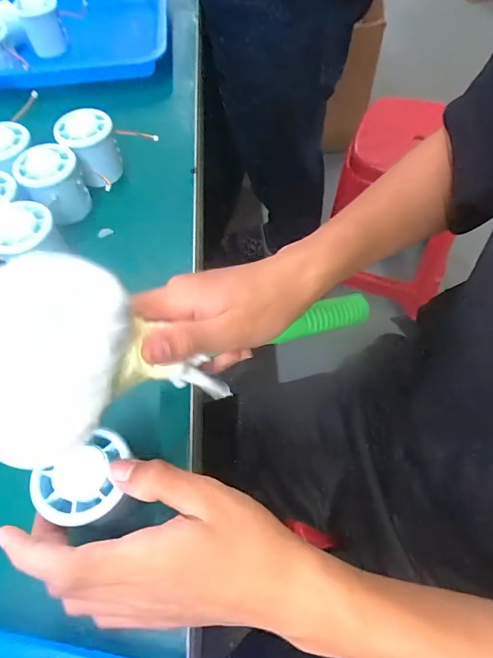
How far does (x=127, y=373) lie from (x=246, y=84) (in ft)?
2.559

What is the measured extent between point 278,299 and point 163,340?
0.079m

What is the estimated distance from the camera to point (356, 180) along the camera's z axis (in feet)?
2.964

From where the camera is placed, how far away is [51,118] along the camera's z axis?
1.965 feet

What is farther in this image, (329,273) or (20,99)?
(20,99)

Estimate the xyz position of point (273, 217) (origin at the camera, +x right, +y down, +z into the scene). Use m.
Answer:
(0.080, -0.333, 1.231)

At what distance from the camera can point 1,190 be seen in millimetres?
372

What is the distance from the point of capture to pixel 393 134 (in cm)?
90.5

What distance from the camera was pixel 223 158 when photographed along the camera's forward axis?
100.4 centimetres

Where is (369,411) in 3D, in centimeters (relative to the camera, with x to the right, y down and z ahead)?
(12.8, 8.6, 42.9)

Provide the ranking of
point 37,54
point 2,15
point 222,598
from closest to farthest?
point 222,598
point 2,15
point 37,54

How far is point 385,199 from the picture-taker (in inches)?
12.61

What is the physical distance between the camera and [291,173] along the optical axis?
1114 mm

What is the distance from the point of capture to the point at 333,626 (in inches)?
8.72

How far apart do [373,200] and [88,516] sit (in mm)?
295

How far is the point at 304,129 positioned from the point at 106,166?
2.280 ft

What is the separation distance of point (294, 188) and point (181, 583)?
1.099 meters

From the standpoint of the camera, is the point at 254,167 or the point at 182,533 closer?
the point at 182,533

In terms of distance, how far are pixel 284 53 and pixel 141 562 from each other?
82.8 cm

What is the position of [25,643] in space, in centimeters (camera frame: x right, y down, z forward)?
(-12.3, 17.4, 22.9)

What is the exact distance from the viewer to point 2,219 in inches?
13.96

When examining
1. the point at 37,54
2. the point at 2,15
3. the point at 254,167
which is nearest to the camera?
the point at 2,15

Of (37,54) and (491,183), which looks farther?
(37,54)
